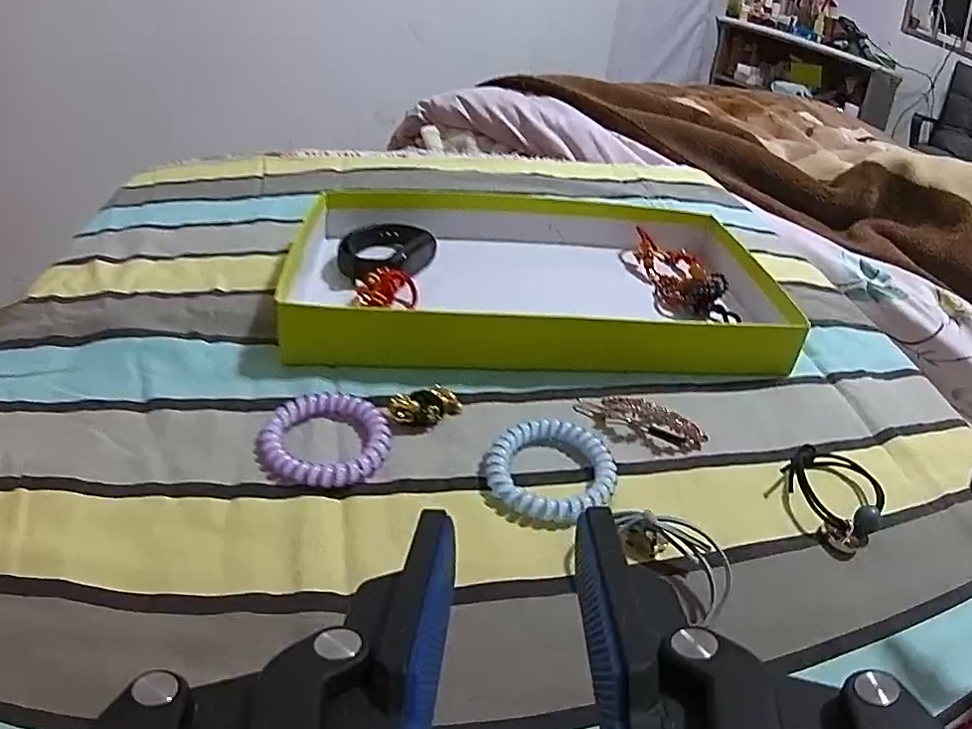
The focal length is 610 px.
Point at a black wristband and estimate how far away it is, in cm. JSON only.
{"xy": [412, 248], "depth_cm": 34.7}
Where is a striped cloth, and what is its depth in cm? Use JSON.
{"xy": [86, 521], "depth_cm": 18.6}
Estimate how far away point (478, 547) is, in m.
0.210
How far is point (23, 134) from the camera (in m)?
0.866
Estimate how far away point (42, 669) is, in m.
0.135
